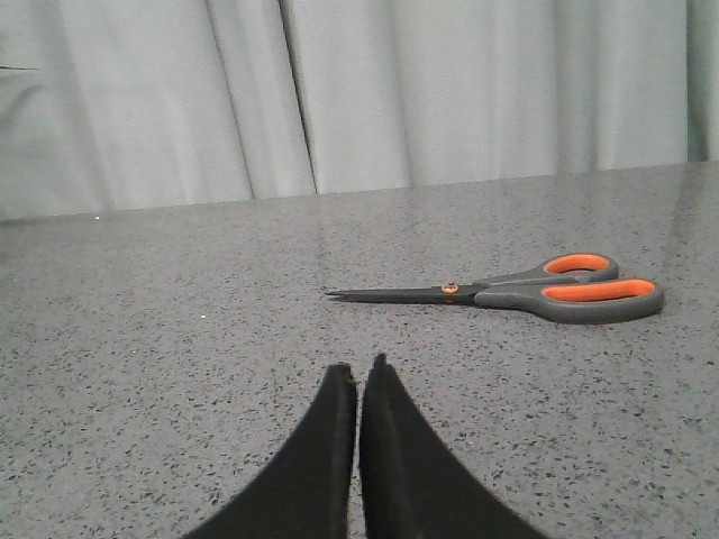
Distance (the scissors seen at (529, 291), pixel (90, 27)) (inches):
19.9
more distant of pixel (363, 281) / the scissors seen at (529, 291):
pixel (363, 281)
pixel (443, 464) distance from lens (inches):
3.1
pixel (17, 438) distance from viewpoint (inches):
10.5
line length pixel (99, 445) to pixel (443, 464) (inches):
9.0
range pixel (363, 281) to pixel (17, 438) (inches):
8.7
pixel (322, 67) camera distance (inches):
22.0
